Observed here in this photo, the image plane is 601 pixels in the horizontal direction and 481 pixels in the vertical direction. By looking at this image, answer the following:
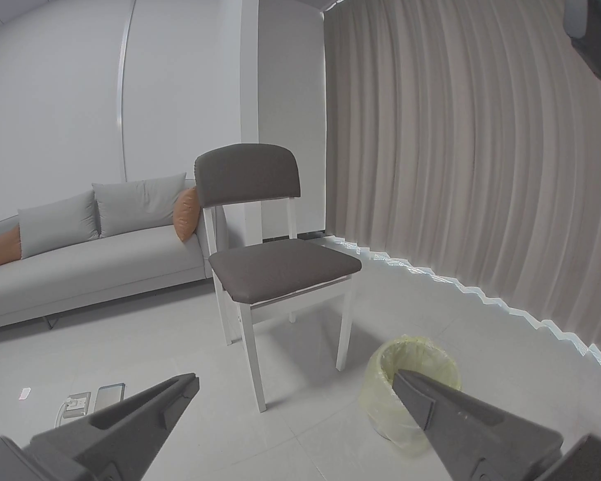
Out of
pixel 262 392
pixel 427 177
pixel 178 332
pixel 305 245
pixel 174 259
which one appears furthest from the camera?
pixel 427 177

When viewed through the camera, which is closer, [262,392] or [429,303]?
[262,392]

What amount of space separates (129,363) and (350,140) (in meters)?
2.421

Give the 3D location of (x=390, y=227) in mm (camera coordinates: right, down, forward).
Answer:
(815, -132, 1881)

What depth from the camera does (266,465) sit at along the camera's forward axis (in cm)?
36.5

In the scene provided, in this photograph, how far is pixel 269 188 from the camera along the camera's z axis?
0.776m

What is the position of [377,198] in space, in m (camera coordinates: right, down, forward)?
(0.696, -0.390, 1.893)

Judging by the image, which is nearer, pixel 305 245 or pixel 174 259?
pixel 305 245

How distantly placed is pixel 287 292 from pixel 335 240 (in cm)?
208.4

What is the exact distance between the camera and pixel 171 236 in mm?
1089

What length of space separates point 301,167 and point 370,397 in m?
2.175

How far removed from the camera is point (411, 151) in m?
1.591

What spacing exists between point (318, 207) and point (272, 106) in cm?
120.1

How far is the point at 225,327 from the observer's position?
0.815m

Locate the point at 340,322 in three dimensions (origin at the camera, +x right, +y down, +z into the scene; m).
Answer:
(0.202, 0.406, 1.010)

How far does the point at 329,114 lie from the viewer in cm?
226.5

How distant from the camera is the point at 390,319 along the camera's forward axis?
40.23 inches

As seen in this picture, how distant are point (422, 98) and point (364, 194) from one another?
0.982 meters

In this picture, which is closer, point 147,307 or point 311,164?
point 147,307

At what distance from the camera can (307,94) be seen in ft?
6.969

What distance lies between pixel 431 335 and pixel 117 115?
262.4 cm

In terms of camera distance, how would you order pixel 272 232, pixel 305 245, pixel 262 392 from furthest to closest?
pixel 272 232 > pixel 305 245 > pixel 262 392

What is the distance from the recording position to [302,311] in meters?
1.107
